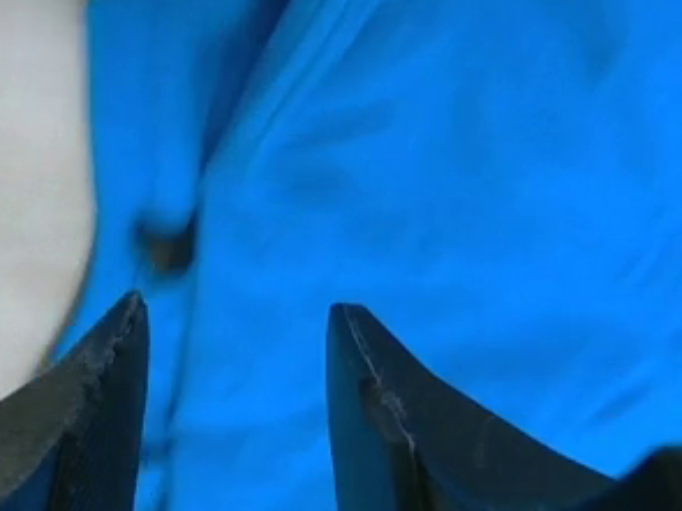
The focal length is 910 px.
> closer to camera: the surface at <283, 70> or the surface at <375, 334>?
The surface at <375, 334>, it seems.
> Determine the distance from the surface at <232, 183> to the surface at <375, 334>.
Straight line: 9.8 centimeters.
> Give me the depth of the surface at <232, 183>.
It's about 21.6 centimeters away.
